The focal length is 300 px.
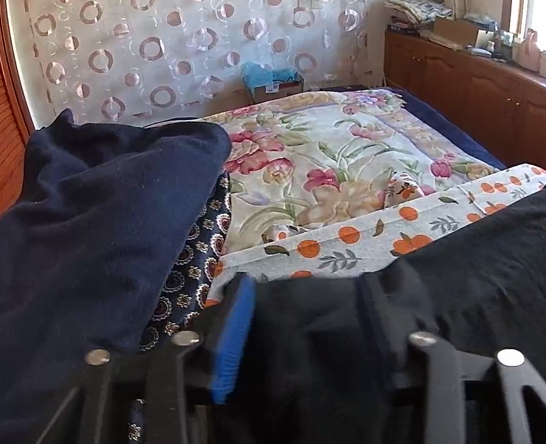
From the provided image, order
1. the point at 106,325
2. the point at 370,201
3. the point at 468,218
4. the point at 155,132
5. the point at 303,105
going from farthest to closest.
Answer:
the point at 303,105 > the point at 370,201 > the point at 468,218 > the point at 155,132 > the point at 106,325

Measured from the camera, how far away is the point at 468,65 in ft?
3.86

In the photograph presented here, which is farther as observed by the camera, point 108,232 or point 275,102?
point 275,102

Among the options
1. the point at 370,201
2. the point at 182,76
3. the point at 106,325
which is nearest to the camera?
the point at 106,325

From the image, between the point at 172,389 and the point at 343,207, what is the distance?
0.66 meters

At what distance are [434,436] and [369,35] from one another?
211.8 cm

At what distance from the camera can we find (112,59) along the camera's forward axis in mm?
1367

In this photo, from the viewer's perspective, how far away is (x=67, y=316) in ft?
0.34

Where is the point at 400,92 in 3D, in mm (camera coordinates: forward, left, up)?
(1256, -590, 607)

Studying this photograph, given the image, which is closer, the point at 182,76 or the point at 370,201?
the point at 370,201

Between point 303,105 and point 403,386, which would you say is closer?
point 403,386

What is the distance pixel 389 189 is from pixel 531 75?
3.685 feet

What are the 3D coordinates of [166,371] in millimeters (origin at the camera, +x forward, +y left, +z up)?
(67, 27, -37)

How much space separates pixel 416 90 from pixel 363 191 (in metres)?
1.33

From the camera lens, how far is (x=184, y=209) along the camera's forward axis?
157mm

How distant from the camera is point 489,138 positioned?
1.22 m

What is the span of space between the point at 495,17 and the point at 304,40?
1224mm

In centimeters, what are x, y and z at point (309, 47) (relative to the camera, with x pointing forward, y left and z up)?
(162.9, -19.7, 104.9)

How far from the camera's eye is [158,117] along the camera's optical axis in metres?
1.67

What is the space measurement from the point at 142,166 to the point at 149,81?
5.564ft

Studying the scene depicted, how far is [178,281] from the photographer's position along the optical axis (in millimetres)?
160

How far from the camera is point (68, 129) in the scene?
17.9 centimetres

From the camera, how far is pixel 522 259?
21.1 centimetres
